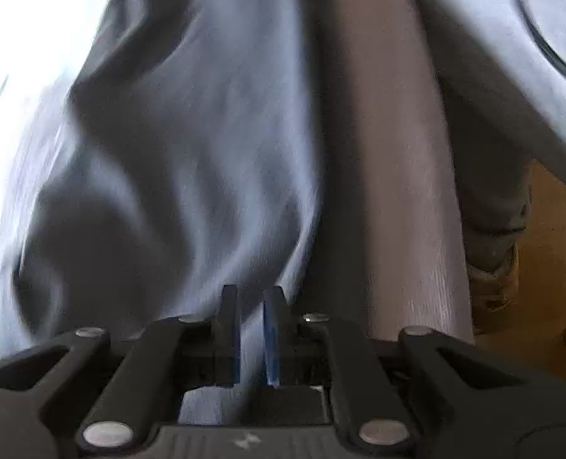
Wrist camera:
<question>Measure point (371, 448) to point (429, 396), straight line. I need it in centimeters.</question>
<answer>1.9 cm.</answer>
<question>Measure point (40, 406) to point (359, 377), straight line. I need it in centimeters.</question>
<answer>5.2 cm.</answer>
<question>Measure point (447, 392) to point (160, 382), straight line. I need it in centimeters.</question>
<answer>4.8 cm.</answer>
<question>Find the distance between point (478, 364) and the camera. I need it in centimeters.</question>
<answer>8.2 cm.</answer>
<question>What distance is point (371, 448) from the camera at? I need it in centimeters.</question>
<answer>6.1 cm.</answer>
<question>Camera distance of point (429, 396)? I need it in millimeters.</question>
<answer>74 mm.</answer>
